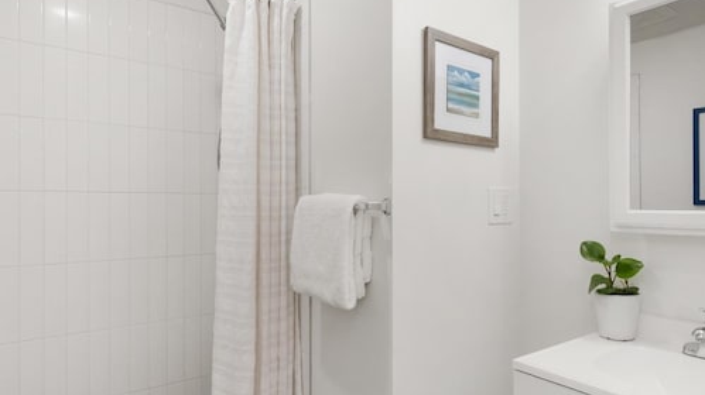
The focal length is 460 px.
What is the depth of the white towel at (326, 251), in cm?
135.6
